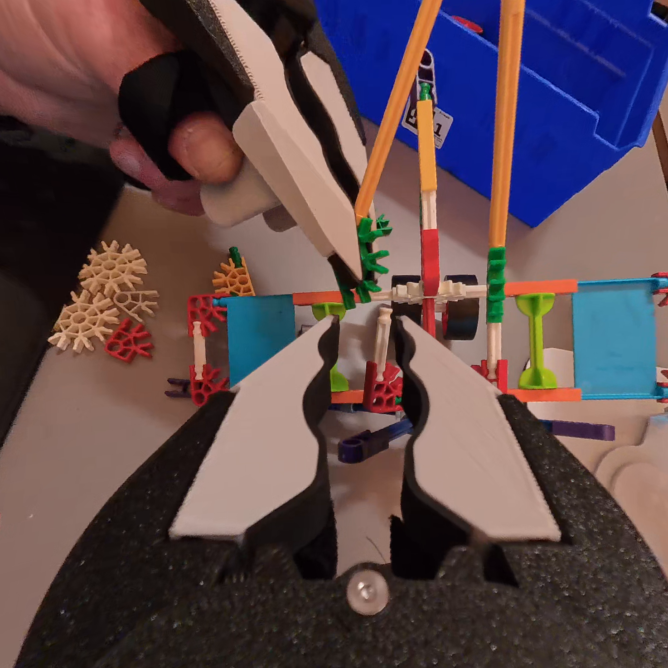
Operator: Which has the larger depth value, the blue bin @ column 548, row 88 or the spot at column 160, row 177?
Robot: blue bin @ column 548, row 88
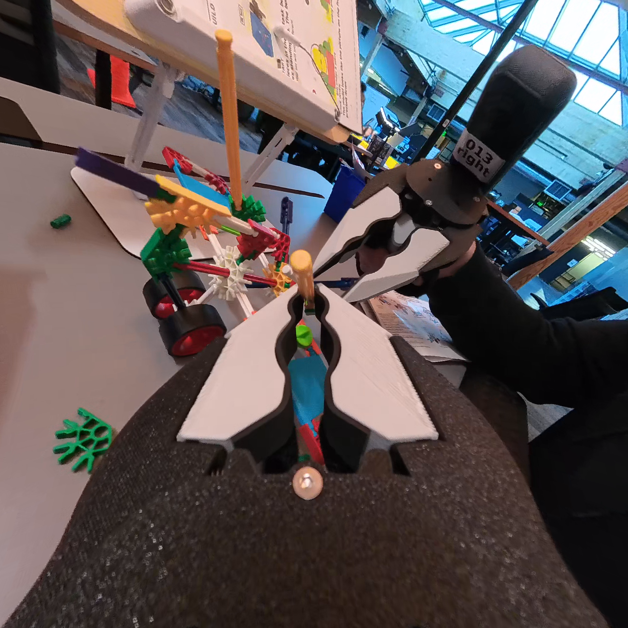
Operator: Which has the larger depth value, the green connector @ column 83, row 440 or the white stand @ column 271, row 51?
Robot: white stand
